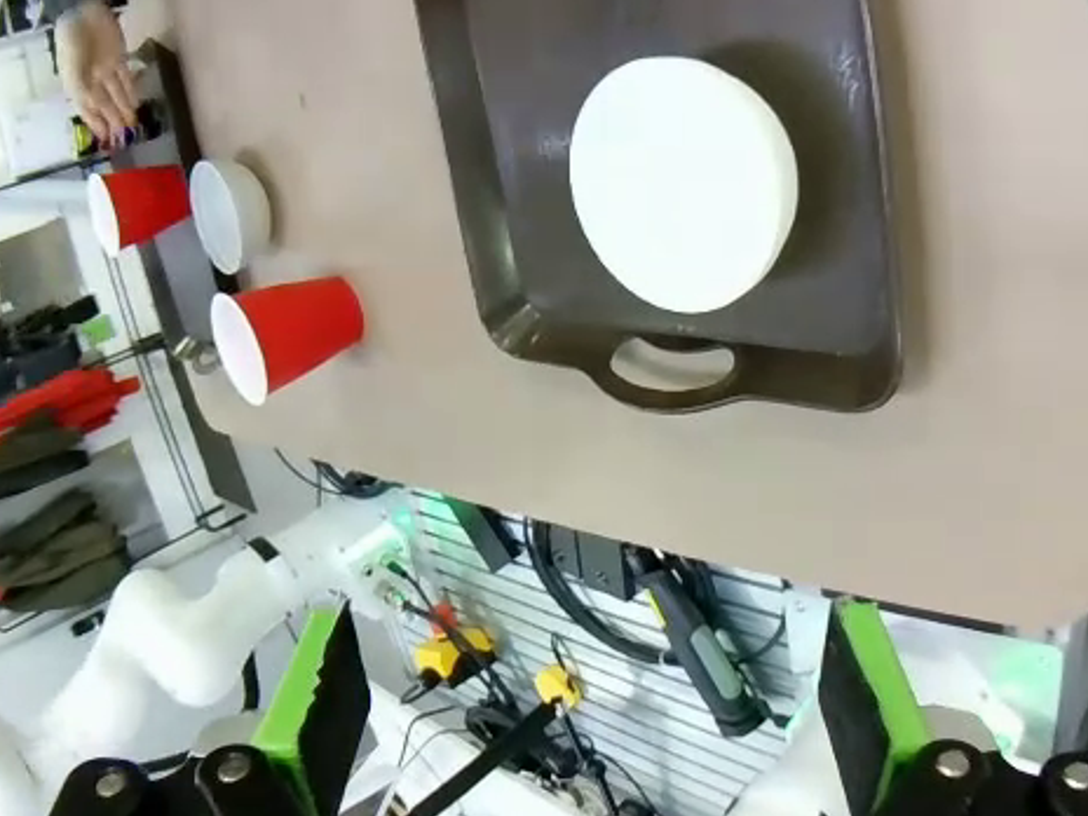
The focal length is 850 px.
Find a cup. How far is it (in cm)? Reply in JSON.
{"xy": [275, 334], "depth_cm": 65.0}
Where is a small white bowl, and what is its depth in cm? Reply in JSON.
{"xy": [233, 216], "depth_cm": 73.3}
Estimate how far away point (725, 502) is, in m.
0.487
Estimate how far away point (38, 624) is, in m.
3.944
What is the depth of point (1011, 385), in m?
0.333
